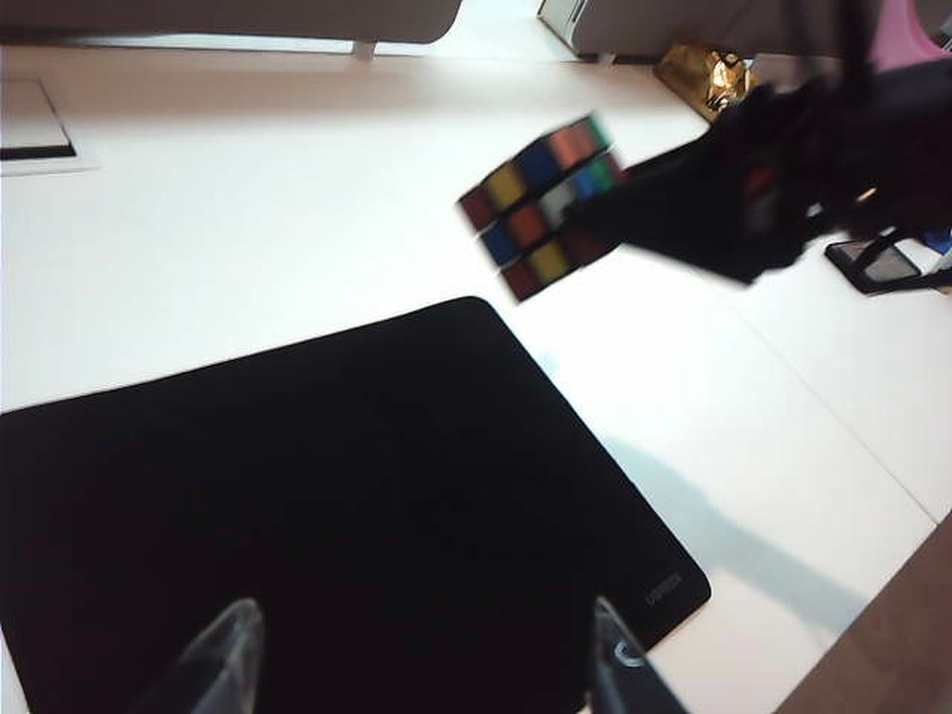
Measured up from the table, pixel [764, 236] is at 26 cm.
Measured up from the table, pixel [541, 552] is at 0 cm.
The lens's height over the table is 36 cm.
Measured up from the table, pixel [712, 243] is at 25 cm.
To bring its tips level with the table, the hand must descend 27 cm.
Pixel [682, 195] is 25 cm above the table.
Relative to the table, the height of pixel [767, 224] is 27 cm.
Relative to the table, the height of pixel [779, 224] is 27 cm.
